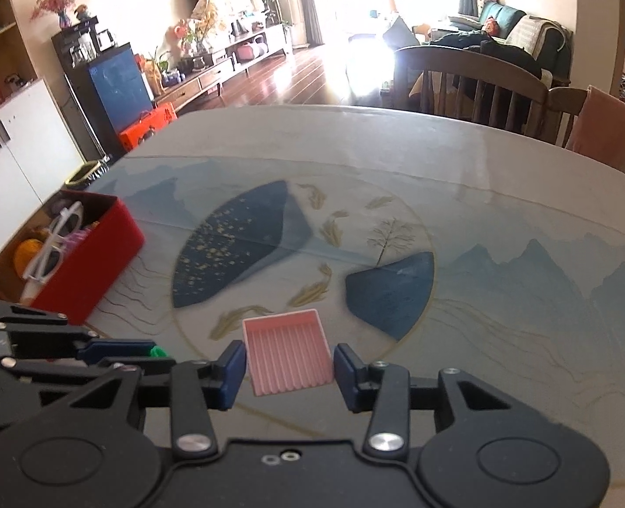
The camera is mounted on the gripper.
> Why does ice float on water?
Ice floats because it is less dense than liquid water.
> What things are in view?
Table, tray, box, sunglasses, chairs, sofa, TV, cabinets, gripper
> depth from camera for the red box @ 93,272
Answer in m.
0.27 m
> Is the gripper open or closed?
The gripper is open, with its jaws apart on either side of an object.
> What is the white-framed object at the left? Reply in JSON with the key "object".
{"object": "sunglasses"}
